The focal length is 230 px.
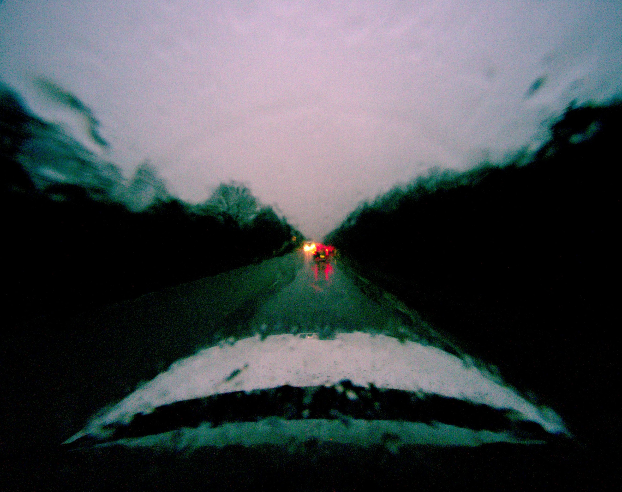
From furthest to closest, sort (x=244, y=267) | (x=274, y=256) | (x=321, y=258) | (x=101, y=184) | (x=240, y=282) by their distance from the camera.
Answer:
1. (x=274, y=256)
2. (x=321, y=258)
3. (x=244, y=267)
4. (x=101, y=184)
5. (x=240, y=282)

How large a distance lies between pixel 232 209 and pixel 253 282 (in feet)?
89.9

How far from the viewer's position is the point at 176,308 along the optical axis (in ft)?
19.4

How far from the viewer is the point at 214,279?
1094cm

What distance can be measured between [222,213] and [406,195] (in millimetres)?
21532

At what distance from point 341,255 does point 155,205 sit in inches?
963

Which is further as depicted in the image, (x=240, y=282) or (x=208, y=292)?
(x=240, y=282)

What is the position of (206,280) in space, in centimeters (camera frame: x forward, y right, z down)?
(1116, -521, 168)

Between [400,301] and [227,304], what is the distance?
4.78m

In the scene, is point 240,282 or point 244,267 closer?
point 240,282

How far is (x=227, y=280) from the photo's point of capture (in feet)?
35.7

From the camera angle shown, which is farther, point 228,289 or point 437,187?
point 437,187

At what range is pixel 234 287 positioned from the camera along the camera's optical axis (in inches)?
355

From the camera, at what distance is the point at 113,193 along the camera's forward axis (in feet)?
39.7

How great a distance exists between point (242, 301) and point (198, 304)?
45.2 inches

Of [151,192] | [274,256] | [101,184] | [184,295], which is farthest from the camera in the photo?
[274,256]

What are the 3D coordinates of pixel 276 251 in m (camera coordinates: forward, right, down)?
(34.88, -5.78, 1.04)

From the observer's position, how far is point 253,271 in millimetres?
14255

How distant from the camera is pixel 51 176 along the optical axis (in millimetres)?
10454

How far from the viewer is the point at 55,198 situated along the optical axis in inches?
416

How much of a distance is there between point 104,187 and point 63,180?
137 centimetres

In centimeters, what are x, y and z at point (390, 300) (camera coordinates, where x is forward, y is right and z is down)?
(650, 210, 155)

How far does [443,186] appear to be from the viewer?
15.4 m
